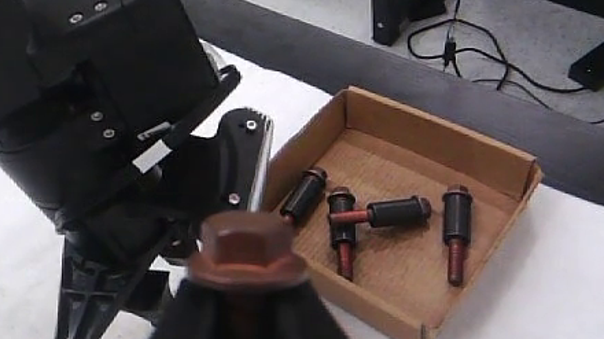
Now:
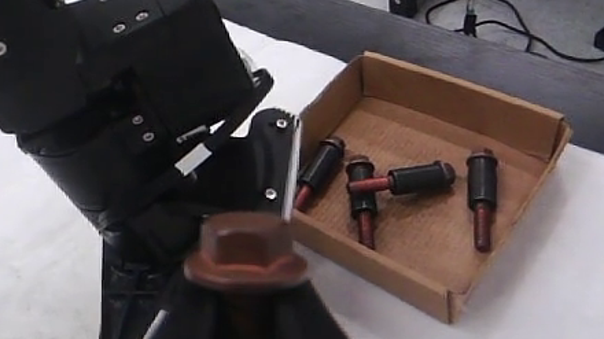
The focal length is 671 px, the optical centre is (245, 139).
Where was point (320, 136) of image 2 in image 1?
[304, 166]
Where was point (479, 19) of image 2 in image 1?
[459, 47]
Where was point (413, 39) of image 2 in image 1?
[395, 74]
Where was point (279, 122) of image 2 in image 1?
moved
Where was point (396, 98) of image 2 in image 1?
[377, 132]
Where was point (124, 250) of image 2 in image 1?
moved
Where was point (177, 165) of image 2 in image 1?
moved
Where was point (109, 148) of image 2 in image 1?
moved
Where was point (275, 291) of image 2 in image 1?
on the gripper
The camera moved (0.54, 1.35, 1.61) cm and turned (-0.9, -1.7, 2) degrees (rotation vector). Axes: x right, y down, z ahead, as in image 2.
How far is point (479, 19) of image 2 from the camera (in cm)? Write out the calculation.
Match in image 1: (459, 47)
Lens distortion: small
With the camera's turn undone = (459, 47) rotated by (0.9, 1.7, -2) degrees = (478, 27)
Disparity in y = 27 − 19 = 8 px, too small to triangulate
Depth ≈ 161.1 cm
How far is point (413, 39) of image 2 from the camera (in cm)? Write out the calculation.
Match in image 1: (395, 74)
Lens distortion: small
With the camera's turn undone = (395, 74) rotated by (0.9, 1.7, -2) degrees = (414, 57)
Disparity in y = 57 − 39 = 18 px
Pixels from centre = 57 − 139 = -82 px
Depth = (focal length × move down − pixels from centre × move ahead) ÷ disparity = (671 × 1.35 − (-82) × 1.61) ÷ 18 = (905.85 − (-132.02)) ÷ 18 = 1037.87 ÷ 18 = 57.7 cm
